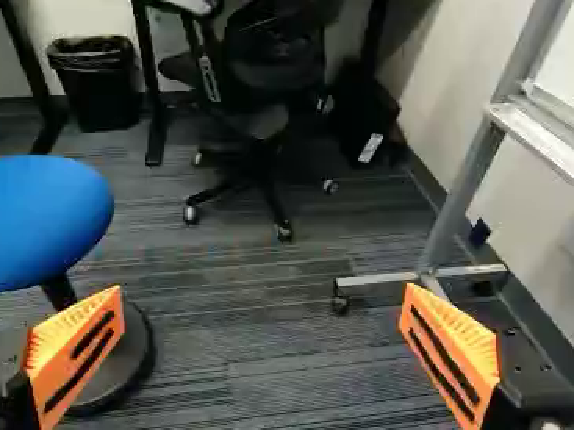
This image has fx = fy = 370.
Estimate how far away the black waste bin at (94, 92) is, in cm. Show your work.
True size ≈ 44.5 cm
Endpoints: (89, 38), (99, 130)
Size in pixels = sqrt((99 - 89)^2 + (130 - 38)^2) = 93 px
Distance from the camera = focal length * true size / size in pixels = 370 * 44.5 / 93 = 177.0 cm
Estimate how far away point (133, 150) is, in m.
1.839
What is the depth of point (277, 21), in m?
0.984
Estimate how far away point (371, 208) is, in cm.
153.4
